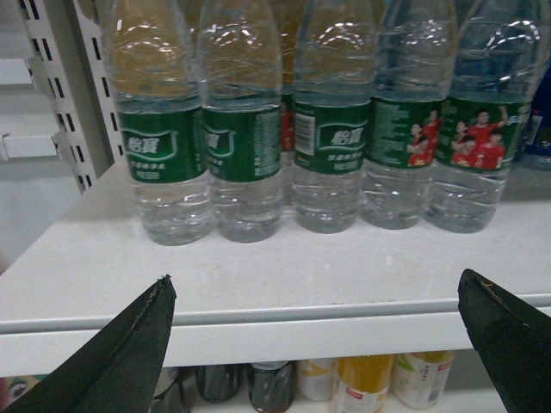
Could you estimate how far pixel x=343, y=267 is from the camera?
27.6cm

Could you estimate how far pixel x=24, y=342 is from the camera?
22.9cm

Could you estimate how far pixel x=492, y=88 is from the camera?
25.2cm

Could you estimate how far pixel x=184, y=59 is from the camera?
24.1cm

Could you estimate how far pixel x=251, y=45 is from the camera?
23.6cm

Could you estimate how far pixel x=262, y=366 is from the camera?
41.6cm

